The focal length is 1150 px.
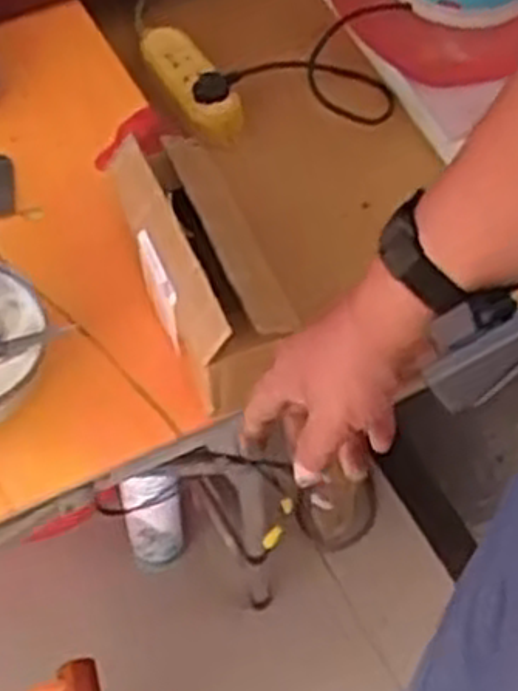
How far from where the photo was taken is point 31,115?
1.075 m

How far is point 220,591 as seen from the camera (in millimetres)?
1361

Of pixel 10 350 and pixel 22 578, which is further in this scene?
pixel 22 578

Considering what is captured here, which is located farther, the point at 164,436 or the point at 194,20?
the point at 194,20

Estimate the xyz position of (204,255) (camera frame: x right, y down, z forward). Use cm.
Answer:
(-4.1, -6.8, 86.9)

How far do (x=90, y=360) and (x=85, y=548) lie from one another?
1.503ft

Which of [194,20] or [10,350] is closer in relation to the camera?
[10,350]

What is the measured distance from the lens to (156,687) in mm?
1320

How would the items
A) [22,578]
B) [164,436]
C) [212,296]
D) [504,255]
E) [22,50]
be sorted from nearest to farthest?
[504,255] < [212,296] < [164,436] < [22,50] < [22,578]

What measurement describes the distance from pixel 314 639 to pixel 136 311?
55.6cm

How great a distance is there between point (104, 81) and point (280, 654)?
68.9 centimetres

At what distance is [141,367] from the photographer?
996mm

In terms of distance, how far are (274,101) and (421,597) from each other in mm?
636

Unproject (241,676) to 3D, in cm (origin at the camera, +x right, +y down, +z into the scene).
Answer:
(-2.0, 38.7, 134.1)

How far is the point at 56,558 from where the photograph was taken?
1315 mm

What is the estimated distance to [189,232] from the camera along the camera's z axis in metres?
0.858

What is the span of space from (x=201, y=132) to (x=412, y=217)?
1.778 ft

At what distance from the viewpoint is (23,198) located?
3.408ft

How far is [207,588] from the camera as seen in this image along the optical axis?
1.362 metres

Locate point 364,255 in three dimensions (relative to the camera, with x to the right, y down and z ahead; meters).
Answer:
(0.097, -0.082, 1.054)

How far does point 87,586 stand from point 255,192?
549 mm

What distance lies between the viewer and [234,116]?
1085 millimetres

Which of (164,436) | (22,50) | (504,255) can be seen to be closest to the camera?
(504,255)
